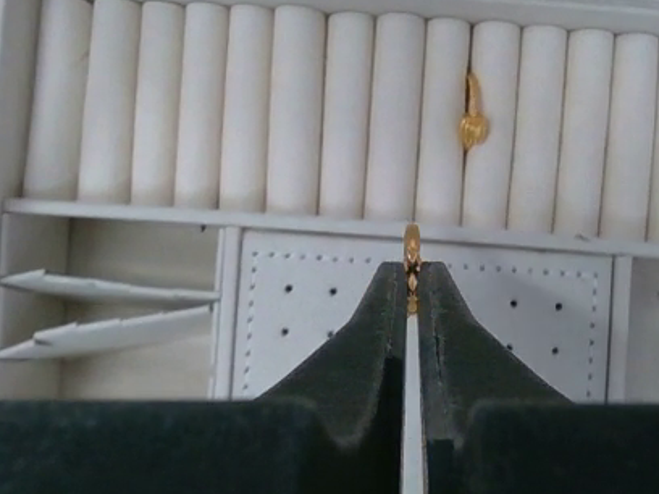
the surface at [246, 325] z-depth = 19.6 centimeters
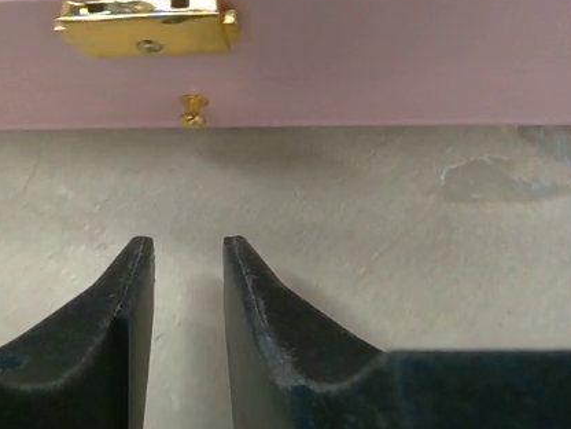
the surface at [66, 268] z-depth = 17.9 centimeters
